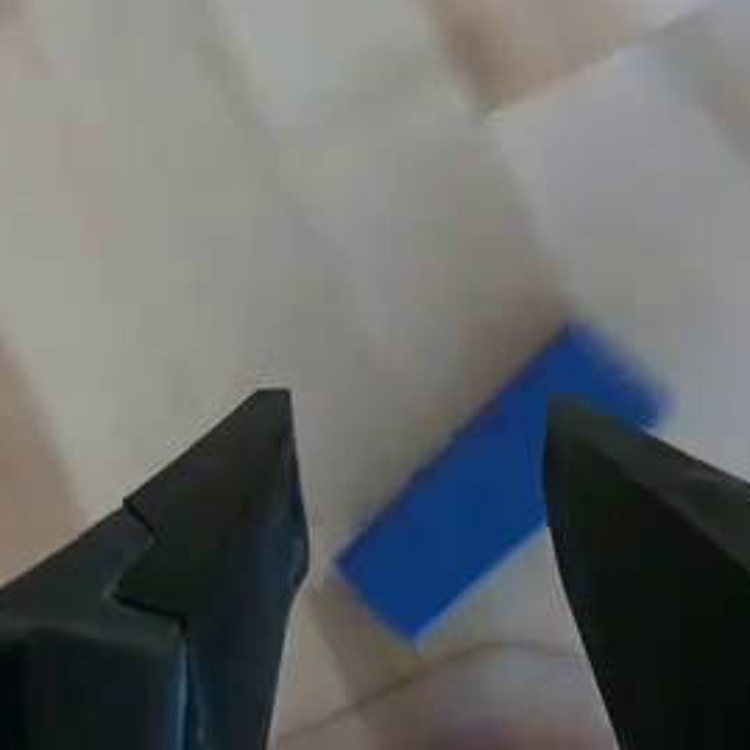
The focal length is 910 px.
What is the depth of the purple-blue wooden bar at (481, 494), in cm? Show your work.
True size ≈ 7.8 cm
Edge pixels: (361, 604), (629, 360)
Size in pixels = √((629 - 361)² + (604 - 360)²) = 362 px
Distance = focal length × true size / size in pixels = 910 × 7.8 / 362 = 19.6 cm
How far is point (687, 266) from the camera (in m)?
0.172
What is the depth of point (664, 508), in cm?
7.3
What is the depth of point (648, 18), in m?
0.167
